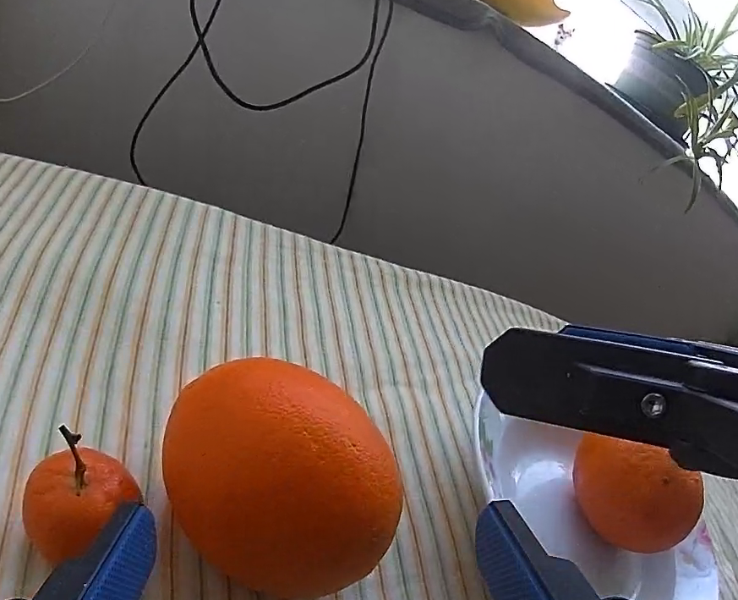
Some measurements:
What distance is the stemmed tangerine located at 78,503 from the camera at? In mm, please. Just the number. 112
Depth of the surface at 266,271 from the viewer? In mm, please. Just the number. 273
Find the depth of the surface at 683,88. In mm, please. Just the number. 507
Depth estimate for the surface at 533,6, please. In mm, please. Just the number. 455
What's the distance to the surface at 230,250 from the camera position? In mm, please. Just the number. 272
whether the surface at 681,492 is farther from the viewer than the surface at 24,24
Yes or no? No.
